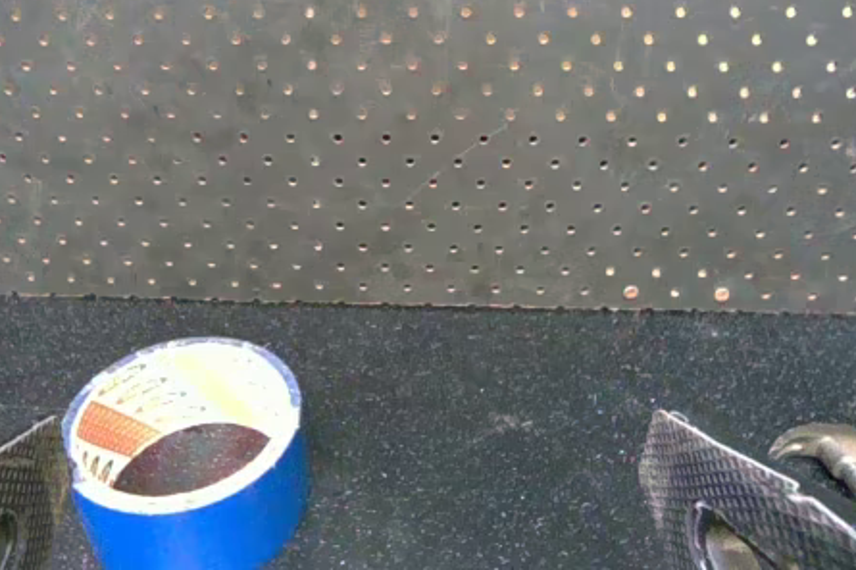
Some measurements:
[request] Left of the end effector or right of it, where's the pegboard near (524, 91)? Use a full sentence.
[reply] Relative to the end effector, the pegboard near (524, 91) falls on the right.
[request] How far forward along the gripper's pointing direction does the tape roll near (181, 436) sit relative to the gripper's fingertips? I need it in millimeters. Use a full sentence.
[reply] The gripper's remaining advance to be level with the tape roll near (181, 436) is 140 mm.
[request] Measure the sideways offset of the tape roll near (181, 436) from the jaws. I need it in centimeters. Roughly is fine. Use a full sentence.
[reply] Lining my fingers up with the tape roll near (181, 436) takes a sideways move of 8 cm left.
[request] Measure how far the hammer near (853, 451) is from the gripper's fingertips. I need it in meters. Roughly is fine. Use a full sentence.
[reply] The straight-line distance between the gripper tips and the hammer near (853, 451) is 0.28 m.
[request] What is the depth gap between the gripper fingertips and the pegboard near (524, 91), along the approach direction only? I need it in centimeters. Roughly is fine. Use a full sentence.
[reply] The approach depth from the fingertips to the pegboard near (524, 91) is about 25 cm.
